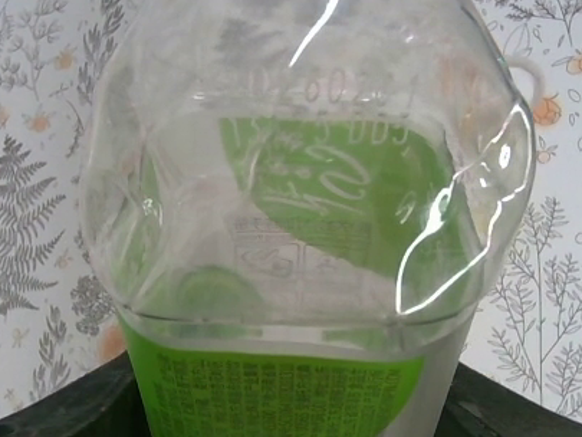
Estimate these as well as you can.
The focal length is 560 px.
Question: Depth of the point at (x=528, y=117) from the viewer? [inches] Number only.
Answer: 14.2

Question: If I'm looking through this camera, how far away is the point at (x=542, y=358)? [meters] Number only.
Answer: 0.340

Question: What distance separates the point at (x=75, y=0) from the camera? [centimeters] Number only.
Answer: 50.0

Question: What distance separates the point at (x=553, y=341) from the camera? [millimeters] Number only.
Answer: 340

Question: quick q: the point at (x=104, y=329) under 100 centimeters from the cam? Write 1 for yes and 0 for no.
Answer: 1

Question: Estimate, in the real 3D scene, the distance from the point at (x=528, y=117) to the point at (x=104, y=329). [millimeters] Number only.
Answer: 344

